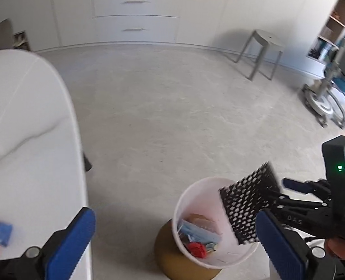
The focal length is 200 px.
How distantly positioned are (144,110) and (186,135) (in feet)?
1.117

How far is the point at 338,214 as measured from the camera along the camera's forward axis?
143 mm

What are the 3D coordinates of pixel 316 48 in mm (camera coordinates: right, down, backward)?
(1782, -1197, -1809)

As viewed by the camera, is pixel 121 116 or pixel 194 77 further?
pixel 194 77

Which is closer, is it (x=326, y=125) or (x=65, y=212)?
(x=65, y=212)

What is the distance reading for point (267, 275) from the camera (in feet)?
2.664

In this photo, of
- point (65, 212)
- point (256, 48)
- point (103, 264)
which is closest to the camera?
point (65, 212)

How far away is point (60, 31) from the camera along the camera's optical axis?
154.2 cm

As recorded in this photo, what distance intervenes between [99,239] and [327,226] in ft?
3.180

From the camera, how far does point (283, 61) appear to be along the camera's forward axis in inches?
78.59

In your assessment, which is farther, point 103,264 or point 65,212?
point 103,264

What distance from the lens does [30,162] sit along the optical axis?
0.862ft

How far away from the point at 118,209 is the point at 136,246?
214 mm

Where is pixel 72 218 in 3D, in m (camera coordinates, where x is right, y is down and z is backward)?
(-0.137, 0.104, -0.228)

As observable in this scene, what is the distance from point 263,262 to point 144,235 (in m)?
0.680

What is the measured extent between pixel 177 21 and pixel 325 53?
192.7 centimetres

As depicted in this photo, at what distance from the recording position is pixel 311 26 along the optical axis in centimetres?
151.4

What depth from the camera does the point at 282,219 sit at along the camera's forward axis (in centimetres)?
19.7

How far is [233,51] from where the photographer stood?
1.927m

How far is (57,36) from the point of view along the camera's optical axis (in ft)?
5.200

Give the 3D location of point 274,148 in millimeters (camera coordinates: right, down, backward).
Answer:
(737, 48, -1305)

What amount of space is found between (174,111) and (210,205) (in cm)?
84.4

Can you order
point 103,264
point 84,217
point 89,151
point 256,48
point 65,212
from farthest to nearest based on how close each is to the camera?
1. point 256,48
2. point 89,151
3. point 103,264
4. point 65,212
5. point 84,217
